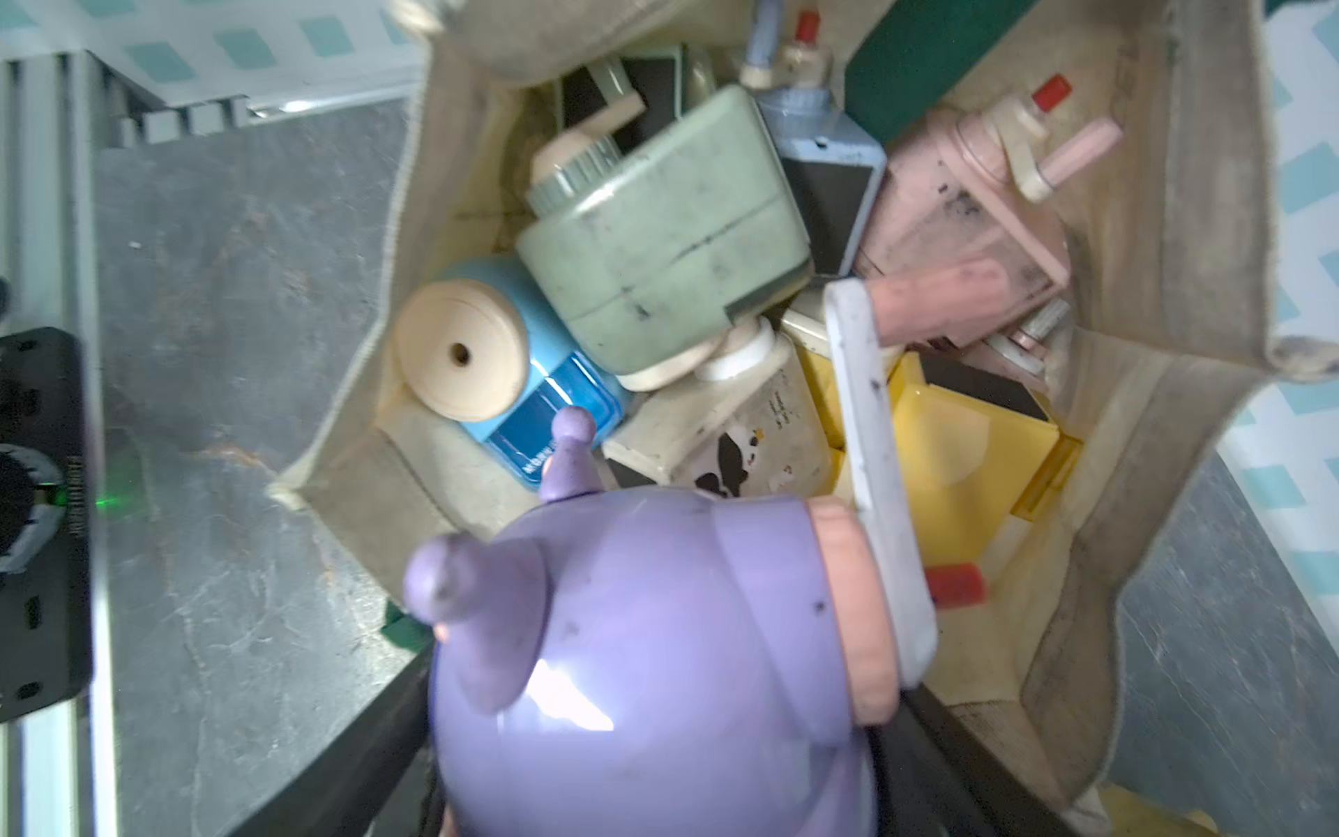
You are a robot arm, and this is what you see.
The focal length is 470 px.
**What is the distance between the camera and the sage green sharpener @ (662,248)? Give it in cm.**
It's roughly 13.8 centimetres from the lens.

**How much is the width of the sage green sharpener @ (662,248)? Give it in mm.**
It measures about 78 millimetres.

